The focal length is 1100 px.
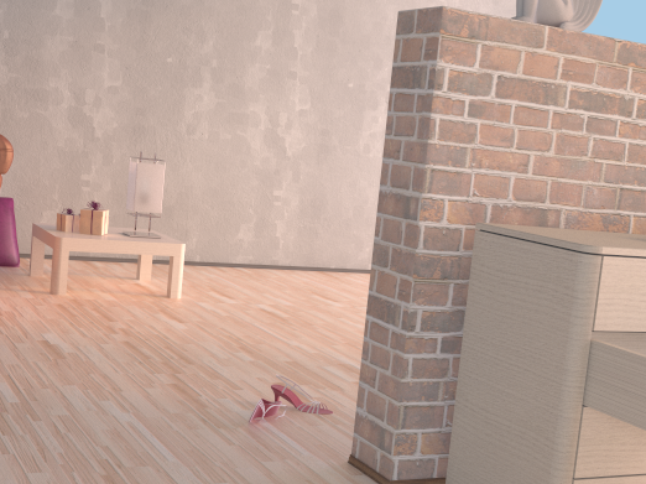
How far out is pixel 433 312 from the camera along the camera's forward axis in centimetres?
241

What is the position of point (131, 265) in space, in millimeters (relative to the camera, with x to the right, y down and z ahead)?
(-980, 124, 5760)

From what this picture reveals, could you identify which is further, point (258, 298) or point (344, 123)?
point (344, 123)

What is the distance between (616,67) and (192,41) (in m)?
3.66

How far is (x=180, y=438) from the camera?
2.67 m

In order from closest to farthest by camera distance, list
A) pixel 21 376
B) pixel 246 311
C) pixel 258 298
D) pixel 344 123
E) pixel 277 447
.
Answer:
1. pixel 277 447
2. pixel 21 376
3. pixel 246 311
4. pixel 258 298
5. pixel 344 123

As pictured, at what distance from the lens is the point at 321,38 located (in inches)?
243

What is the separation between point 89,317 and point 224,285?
1263mm

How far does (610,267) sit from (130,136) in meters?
4.12

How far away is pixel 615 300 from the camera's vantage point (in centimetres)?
204

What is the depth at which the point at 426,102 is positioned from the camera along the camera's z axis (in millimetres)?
2362

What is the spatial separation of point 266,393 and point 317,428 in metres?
0.38

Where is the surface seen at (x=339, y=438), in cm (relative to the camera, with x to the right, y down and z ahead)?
(4, 50, 280)

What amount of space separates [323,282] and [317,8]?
154 centimetres

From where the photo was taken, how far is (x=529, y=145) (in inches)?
96.7

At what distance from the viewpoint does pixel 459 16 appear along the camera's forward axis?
92.1 inches

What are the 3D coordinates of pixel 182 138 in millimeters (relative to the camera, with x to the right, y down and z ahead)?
(-737, -547, 5909)

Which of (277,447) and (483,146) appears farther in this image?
(277,447)

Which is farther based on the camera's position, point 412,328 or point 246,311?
point 246,311

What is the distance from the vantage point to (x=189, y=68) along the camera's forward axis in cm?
588

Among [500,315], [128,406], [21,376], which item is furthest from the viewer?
[21,376]

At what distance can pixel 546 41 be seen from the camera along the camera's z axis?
244 cm

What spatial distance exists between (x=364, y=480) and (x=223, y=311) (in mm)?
2210
